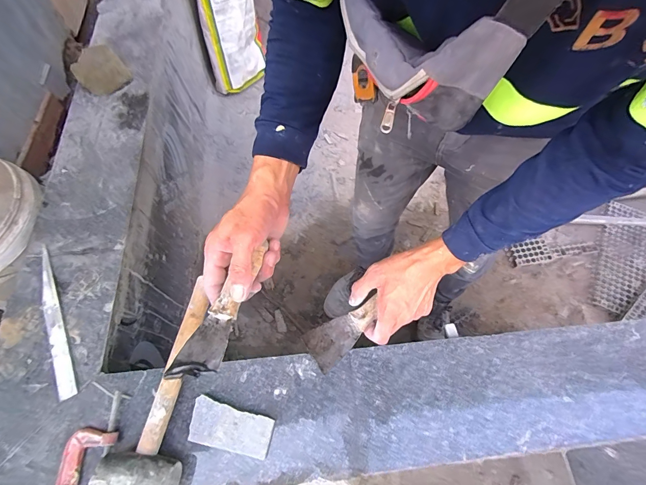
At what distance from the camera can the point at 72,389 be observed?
516 mm

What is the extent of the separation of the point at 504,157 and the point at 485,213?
0.602 ft

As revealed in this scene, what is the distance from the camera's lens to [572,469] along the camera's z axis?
0.82m

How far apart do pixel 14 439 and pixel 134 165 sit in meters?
0.52

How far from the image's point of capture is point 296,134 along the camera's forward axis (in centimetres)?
38.5

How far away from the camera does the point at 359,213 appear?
0.77 m

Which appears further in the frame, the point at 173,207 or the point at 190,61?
the point at 190,61

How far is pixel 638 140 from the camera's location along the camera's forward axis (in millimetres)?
270

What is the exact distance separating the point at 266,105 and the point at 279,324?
90.3 cm

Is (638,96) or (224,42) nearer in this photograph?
(638,96)

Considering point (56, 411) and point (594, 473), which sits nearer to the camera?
point (56, 411)

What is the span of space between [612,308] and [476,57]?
1.47 meters

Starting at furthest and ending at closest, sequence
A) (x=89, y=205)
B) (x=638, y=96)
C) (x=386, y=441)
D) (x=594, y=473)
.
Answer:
(x=594, y=473) → (x=89, y=205) → (x=386, y=441) → (x=638, y=96)

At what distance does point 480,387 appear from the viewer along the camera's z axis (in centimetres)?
52.5

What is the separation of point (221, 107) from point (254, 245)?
146.3cm

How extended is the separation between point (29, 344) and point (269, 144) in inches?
21.20

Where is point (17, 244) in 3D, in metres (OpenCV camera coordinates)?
(-0.643, 0.004, 0.704)

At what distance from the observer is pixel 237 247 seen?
1.114 feet

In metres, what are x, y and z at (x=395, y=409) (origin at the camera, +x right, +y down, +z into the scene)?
(0.114, 0.262, 0.507)

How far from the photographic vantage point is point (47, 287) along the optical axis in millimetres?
592

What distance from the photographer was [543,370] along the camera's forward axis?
1.761 ft

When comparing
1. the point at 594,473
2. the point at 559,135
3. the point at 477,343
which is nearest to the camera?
the point at 559,135

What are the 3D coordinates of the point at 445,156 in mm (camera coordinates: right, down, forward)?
(211, -148, 561)
